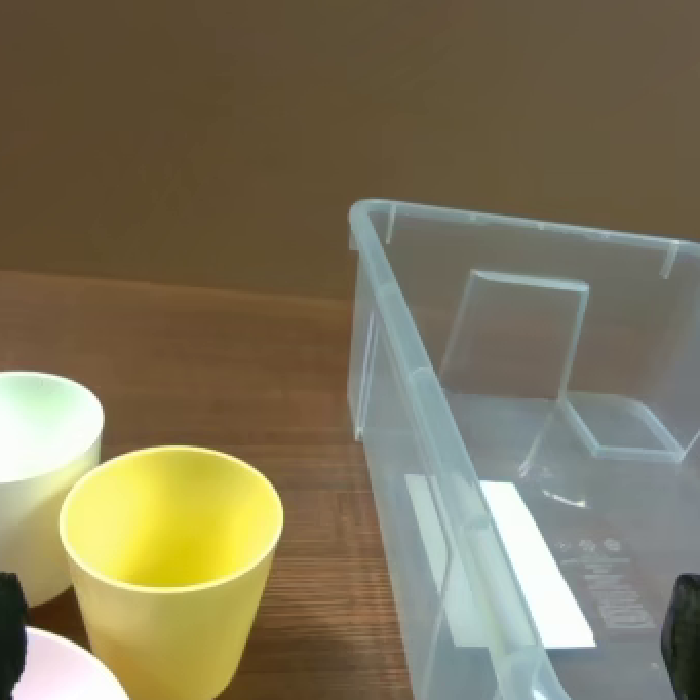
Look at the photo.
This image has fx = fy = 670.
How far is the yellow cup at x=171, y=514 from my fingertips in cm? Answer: 19.2 cm.
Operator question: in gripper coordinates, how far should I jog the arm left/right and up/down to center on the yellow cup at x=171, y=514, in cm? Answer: 7.2 cm left / 9.9 cm down.
